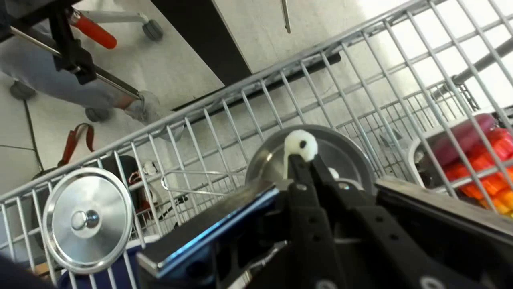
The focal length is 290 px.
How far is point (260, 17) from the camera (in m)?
1.056
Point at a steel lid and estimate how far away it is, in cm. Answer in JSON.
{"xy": [88, 216], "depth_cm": 29.1}
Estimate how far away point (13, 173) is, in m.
1.073
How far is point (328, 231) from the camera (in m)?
0.091
